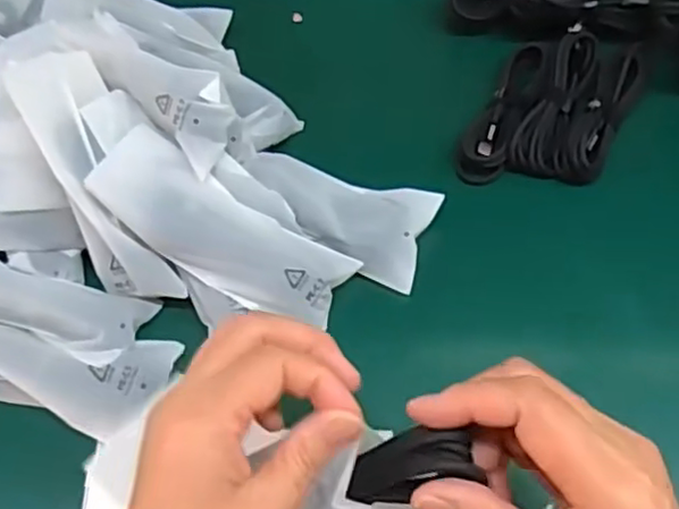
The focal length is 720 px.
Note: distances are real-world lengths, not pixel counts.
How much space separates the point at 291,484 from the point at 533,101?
0.998 feet

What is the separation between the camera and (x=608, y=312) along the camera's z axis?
0.433 metres

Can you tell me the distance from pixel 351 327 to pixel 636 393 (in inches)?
6.56

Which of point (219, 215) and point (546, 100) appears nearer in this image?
point (219, 215)

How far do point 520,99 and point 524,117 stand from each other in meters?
0.015

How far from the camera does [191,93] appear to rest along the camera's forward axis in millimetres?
385

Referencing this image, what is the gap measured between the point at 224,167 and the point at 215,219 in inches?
1.30

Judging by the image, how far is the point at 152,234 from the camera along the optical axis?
0.406 metres

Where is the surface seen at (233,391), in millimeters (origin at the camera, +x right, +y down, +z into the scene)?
(-39, 50, 268)

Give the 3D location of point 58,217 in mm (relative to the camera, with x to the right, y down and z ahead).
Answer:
(-166, -22, 427)

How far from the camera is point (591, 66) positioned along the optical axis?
0.478 m

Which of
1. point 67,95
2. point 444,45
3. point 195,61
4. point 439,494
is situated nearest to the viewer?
point 439,494

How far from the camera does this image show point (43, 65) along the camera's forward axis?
1.264 ft

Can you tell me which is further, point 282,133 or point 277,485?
point 282,133

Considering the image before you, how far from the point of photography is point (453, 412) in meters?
0.263

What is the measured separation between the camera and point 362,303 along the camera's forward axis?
440mm

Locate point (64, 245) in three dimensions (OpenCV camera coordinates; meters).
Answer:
(-0.168, -0.006, 0.442)

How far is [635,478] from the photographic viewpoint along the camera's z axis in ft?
0.786

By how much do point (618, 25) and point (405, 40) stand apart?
0.150 m

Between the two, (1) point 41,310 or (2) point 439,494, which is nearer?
(2) point 439,494

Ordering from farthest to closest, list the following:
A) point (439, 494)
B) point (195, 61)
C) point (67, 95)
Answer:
1. point (195, 61)
2. point (67, 95)
3. point (439, 494)

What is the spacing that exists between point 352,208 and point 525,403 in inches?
8.23

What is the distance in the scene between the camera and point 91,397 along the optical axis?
1.279 feet
